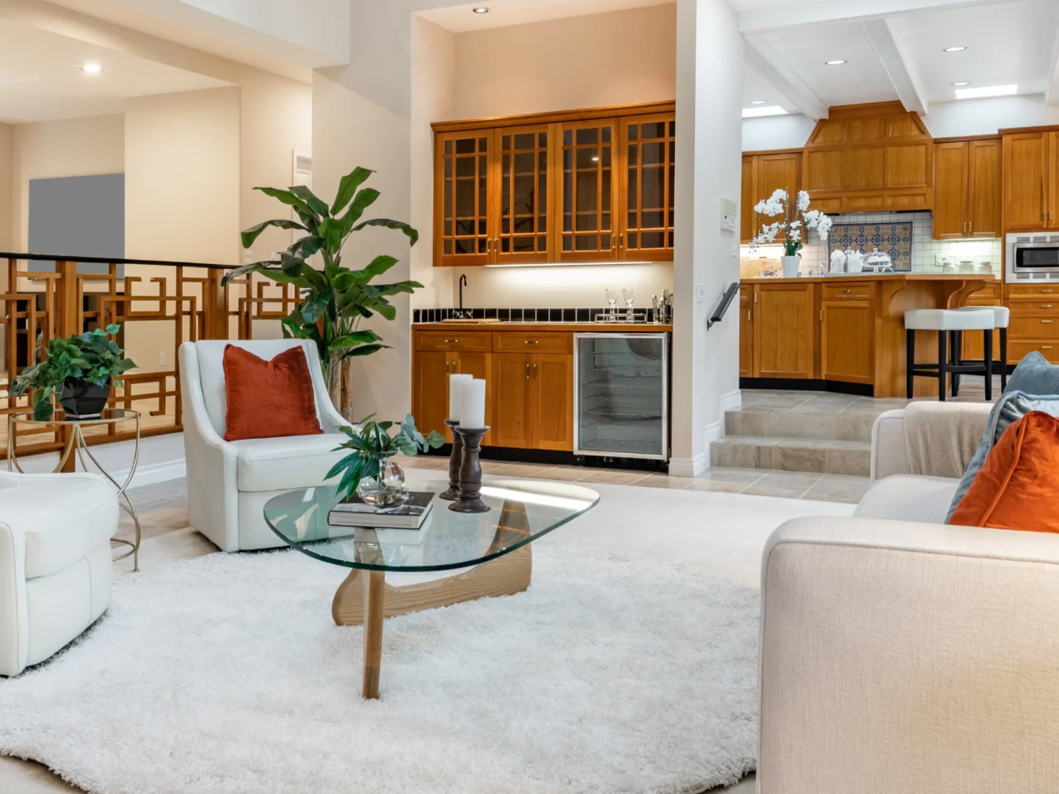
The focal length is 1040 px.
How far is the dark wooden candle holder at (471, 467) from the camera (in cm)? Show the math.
Edges: (469, 426), (469, 512)
Real size ≈ 25.1 cm
Apparent size = 512 − 426 = 86 px
Depth = focal length × real size ÷ apparent size = 1040 × 25.1 ÷ 86 = 303.5 cm
